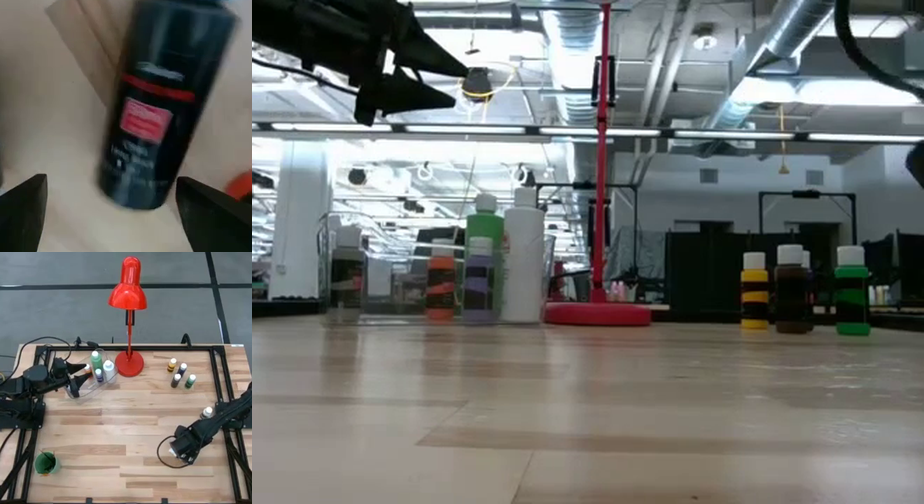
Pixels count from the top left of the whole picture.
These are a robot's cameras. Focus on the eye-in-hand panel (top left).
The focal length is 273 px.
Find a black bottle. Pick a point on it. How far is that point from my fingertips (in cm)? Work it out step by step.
Where the fingertips would meet: at (114, 185), depth ≈ 10.9 cm
Black bottle: at (167, 105), depth ≈ 8.9 cm
Ahead = object depth - fingertip depth = 8.9 - 10.9 = -2.0 cm
Right of the fingertips ≈ 1.5 cm
Down from the fingertips ≈ -3.0 cm
Distance = √(ahead² + right² + down²) = √((-2.0)² + 1.5² + (-3.0)²) = 3.9 cm
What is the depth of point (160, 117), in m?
0.09
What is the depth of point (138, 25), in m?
0.09
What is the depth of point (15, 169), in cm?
13.8
